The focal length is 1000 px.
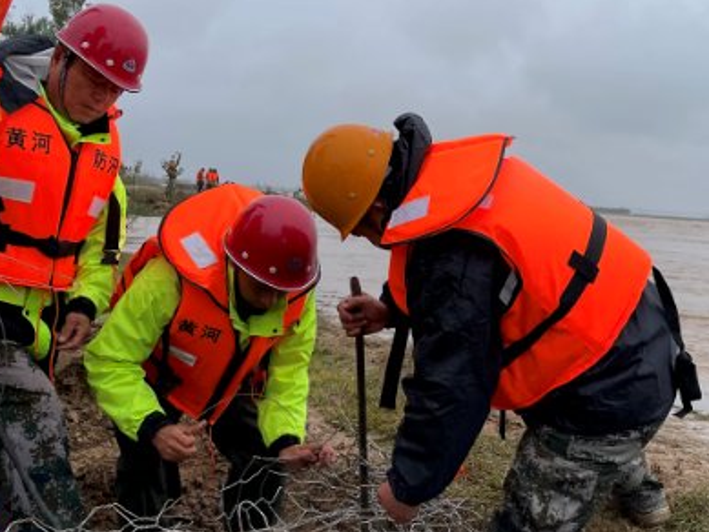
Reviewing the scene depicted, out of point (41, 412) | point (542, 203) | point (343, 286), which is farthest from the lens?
point (343, 286)

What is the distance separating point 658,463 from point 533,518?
1.99m

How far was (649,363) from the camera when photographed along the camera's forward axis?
3.32 metres

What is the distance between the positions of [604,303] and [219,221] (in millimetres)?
1565

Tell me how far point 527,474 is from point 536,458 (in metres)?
0.06

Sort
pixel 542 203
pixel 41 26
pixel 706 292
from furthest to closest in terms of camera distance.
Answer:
pixel 41 26, pixel 706 292, pixel 542 203

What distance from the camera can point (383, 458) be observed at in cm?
490

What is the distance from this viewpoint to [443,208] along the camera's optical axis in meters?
3.00

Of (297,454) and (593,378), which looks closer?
(593,378)

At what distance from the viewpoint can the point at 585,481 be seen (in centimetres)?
334

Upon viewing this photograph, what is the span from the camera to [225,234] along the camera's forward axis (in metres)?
3.89

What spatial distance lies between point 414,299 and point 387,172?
421mm

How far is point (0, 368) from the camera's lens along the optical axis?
3712 millimetres

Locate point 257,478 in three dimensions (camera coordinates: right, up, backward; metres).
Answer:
(-0.41, -0.89, -4.20)

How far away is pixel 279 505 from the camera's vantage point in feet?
14.0

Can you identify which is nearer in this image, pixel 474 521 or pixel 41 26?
pixel 474 521

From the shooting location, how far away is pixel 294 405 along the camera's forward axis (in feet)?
13.3

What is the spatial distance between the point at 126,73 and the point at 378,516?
6.38 ft

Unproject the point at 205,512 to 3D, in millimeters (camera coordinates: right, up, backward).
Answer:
(-680, -1122, -4558)

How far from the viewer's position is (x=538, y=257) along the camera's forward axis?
3056 mm

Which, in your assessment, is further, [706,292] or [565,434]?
[706,292]

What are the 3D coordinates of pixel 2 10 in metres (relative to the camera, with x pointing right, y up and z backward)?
(-1.04, 0.76, -2.93)

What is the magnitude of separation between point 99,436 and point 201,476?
2.58 feet
